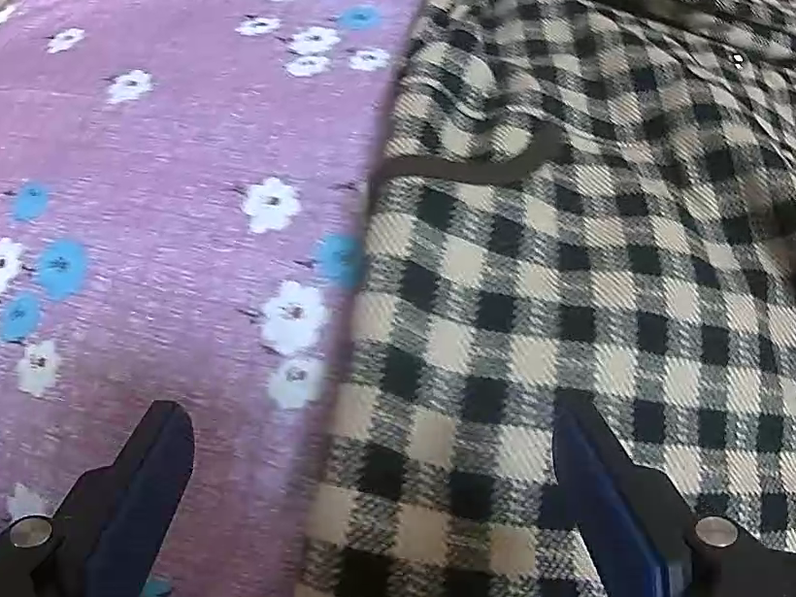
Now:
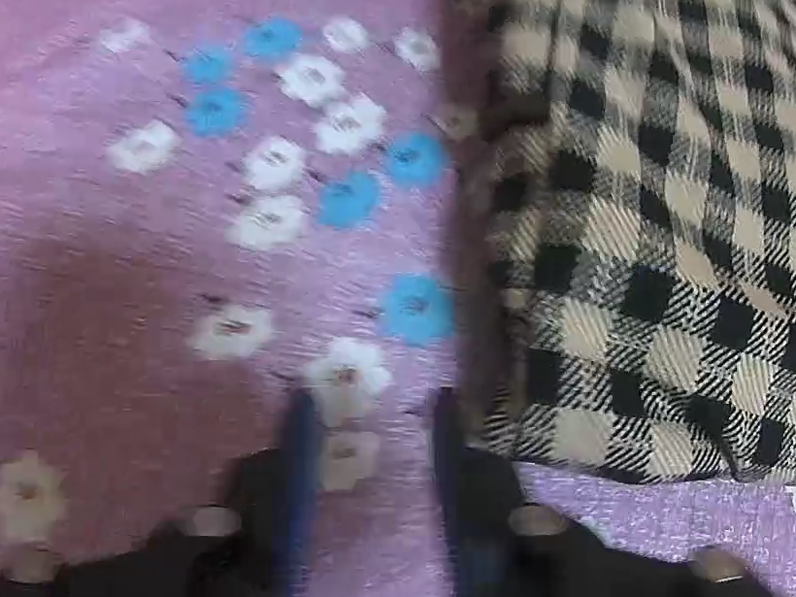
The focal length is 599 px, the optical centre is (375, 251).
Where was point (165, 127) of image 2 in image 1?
out of view
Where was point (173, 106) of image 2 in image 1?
out of view
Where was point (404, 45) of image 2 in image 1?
out of view
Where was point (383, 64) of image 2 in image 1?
out of view
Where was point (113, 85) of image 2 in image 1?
out of view
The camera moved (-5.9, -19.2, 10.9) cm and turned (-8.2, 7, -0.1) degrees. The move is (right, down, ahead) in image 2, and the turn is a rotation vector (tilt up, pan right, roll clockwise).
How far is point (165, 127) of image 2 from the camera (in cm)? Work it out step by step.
Match in image 1: out of view, so can't triangulate
Depth by eye ≈ 20.2 cm
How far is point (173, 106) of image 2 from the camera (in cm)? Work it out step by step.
Match in image 1: out of view, so can't triangulate
Depth by eye ≈ 20.7 cm
